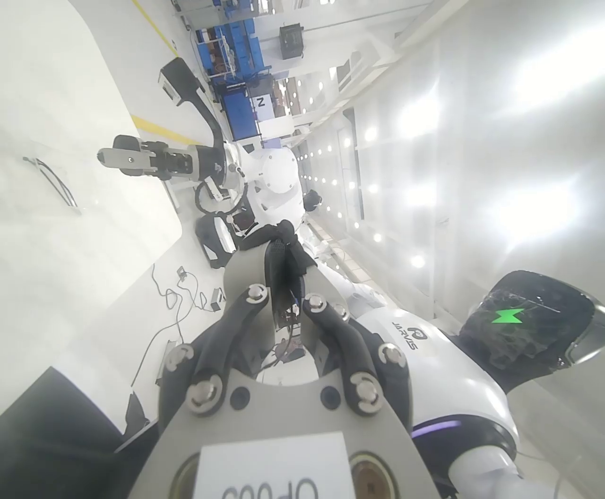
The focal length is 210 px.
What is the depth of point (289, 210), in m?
0.46
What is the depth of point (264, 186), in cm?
37.9
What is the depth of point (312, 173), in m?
7.34
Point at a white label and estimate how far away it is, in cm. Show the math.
Location: (309, 467)
Edges: (198, 465), (349, 465)
Span in pixels = 349 - 198 = 151 px
True span ≈ 3.3 cm
Depth = focal length * true span / span in pixels = 210 * 3.3 / 151 = 4.6 cm
